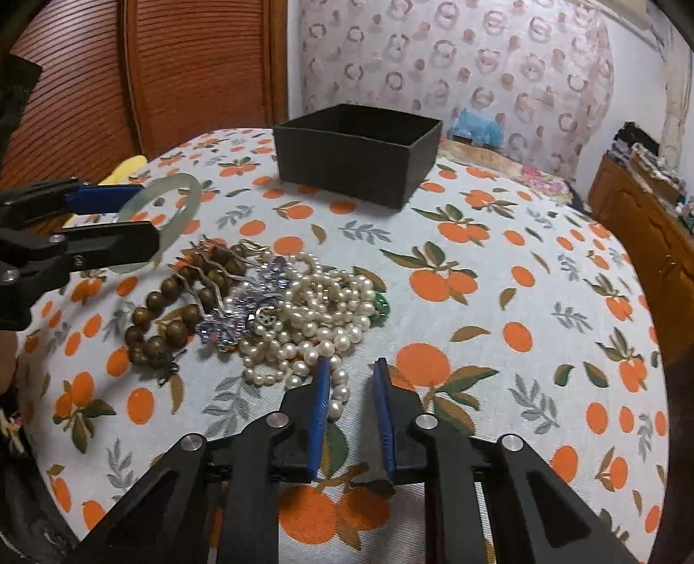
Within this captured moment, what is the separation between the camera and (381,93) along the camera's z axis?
1752 mm

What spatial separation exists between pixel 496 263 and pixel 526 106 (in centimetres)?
202.0

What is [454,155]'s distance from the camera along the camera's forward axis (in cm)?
113.0

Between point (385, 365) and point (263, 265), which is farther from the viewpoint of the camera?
point (263, 265)

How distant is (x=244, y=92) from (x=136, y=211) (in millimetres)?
1218

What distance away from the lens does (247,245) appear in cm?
19.2

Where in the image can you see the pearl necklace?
(316, 314)

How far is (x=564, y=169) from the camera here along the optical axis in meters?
1.453

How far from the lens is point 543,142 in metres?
1.435

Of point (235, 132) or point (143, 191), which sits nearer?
point (143, 191)

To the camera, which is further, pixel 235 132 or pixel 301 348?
pixel 235 132

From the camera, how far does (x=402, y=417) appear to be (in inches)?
3.10

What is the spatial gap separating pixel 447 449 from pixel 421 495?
5.2 cm

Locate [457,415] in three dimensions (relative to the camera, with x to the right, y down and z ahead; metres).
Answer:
(0.051, 0.061, 0.113)

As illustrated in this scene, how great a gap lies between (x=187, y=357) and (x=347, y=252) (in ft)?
0.393

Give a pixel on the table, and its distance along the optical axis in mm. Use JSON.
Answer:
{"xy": [490, 309], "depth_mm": 156}

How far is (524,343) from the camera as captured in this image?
139mm

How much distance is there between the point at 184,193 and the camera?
0.258m

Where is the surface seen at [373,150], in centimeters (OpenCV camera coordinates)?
(2.0, -10.0, 19.7)
